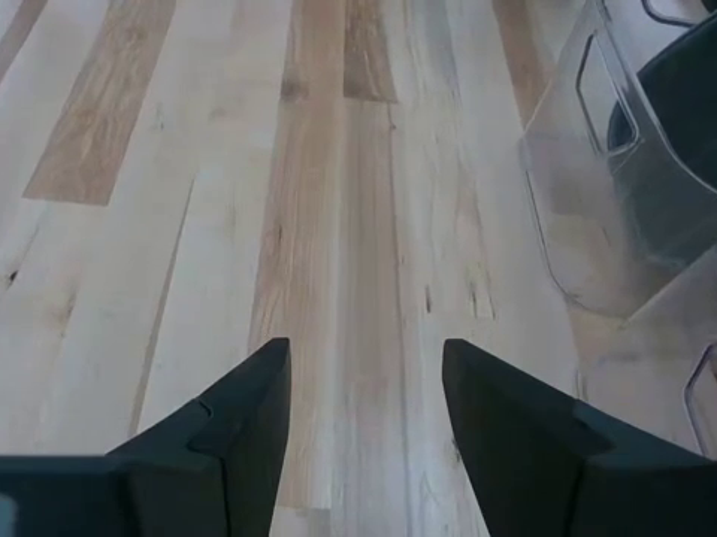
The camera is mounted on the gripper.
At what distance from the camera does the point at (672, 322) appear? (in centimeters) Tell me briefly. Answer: Somewhere near 20.7 centimetres.
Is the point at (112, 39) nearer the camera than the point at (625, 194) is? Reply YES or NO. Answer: NO
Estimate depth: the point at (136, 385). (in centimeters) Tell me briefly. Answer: Somewhere near 21.6 centimetres.
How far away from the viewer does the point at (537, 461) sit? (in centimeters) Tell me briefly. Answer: Close to 7.0 centimetres.
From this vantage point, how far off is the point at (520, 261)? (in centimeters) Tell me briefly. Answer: 29.6 centimetres.
